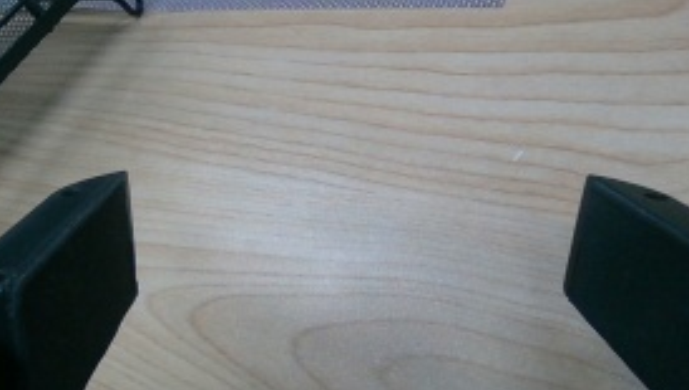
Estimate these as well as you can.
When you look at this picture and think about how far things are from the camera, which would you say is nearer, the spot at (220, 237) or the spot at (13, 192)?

the spot at (220, 237)

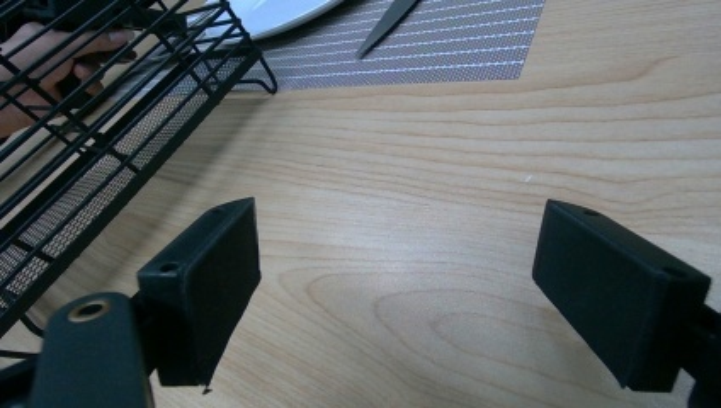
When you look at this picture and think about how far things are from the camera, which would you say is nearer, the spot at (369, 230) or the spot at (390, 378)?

the spot at (390, 378)

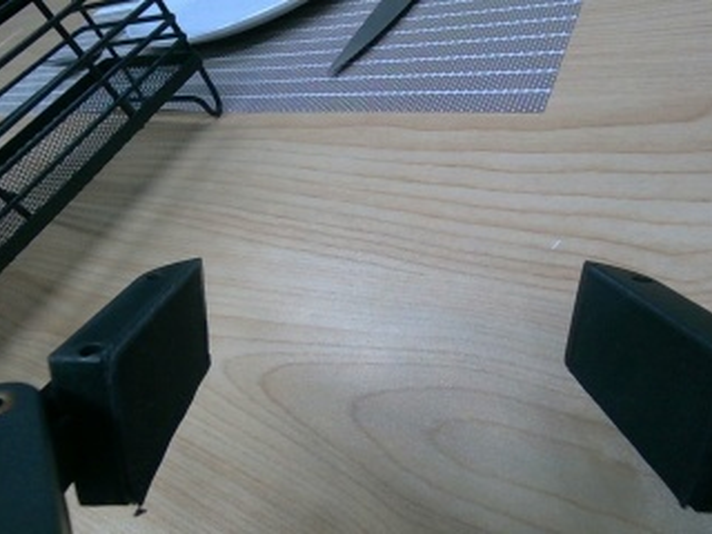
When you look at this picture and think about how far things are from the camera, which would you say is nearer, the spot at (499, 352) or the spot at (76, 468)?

the spot at (76, 468)

